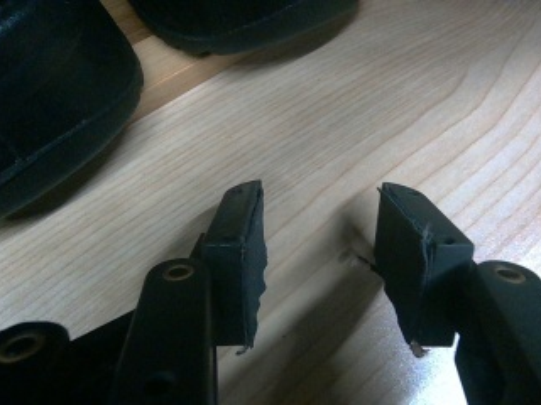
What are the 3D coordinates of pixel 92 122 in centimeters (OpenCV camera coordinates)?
(-4.5, -2.0, 9.4)

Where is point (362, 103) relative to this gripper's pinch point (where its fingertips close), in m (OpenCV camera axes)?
(0.018, -0.042, 0.019)

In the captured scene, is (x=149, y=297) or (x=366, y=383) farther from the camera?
(x=366, y=383)

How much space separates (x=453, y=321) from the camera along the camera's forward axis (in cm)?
7.1

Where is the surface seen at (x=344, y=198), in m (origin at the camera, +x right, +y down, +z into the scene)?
(0.024, -0.001, 0.117)

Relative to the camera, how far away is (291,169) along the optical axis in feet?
0.398

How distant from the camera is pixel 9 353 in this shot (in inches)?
2.28

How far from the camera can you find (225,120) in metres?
0.129

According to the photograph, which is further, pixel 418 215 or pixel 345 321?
pixel 345 321

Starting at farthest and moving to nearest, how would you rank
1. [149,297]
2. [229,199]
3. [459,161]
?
[459,161], [229,199], [149,297]

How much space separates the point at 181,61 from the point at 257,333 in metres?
0.093

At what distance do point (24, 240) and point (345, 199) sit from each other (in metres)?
0.100

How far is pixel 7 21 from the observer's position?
0.073 metres

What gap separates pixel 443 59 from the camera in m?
0.137

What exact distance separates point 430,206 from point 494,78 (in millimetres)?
85

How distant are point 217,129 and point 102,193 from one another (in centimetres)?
4.3

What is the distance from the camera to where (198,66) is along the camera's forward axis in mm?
129

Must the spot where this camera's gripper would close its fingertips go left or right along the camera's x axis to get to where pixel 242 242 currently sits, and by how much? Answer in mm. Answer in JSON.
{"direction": "left", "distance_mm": 21}

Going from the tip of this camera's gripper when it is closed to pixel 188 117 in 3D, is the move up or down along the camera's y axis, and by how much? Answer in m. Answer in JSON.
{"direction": "up", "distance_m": 0.036}

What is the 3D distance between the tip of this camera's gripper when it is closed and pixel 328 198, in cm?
1.0

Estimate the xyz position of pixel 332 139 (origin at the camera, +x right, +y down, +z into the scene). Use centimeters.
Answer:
(2.1, -2.2, 12.5)

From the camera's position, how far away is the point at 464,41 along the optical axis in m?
0.139

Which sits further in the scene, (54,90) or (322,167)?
(322,167)

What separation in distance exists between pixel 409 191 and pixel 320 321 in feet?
0.145

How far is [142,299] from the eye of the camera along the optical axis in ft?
0.211

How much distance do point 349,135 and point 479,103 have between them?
5.0 cm

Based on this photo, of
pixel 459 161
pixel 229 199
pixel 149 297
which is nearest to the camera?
pixel 149 297
